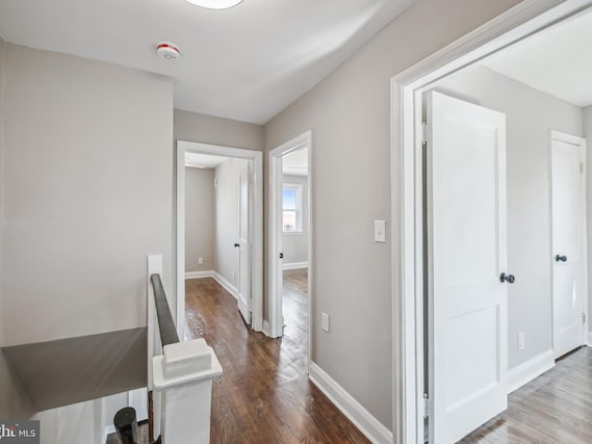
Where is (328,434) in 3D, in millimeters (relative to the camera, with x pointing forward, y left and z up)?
(1700, -205, -1337)

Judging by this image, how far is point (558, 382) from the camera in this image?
221cm

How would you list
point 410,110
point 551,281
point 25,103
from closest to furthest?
point 410,110
point 25,103
point 551,281

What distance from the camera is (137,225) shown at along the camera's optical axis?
6.59ft

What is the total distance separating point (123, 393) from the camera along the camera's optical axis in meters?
2.26

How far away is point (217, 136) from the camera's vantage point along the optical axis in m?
2.97

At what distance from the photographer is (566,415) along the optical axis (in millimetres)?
1835

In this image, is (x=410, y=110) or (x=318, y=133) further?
(x=318, y=133)

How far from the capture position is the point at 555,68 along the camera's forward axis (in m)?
2.08

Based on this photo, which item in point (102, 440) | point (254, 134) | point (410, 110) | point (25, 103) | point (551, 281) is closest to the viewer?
point (410, 110)

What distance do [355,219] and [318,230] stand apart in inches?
18.5

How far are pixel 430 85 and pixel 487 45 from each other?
34cm

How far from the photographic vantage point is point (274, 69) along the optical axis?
2.02 metres

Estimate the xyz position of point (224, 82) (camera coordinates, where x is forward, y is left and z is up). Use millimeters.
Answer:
(2230, 587, 1144)

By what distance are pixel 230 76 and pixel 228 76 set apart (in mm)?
16

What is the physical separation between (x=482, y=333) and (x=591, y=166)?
254 cm

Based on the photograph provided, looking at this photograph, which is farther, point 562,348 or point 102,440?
point 562,348

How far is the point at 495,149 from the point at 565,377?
209 centimetres

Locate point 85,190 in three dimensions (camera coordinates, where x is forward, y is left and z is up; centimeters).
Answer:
(187, 143, 21)

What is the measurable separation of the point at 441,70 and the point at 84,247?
2.38m

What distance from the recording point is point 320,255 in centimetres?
221

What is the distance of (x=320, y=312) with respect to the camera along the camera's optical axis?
86.8 inches

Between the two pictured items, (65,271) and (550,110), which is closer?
(65,271)
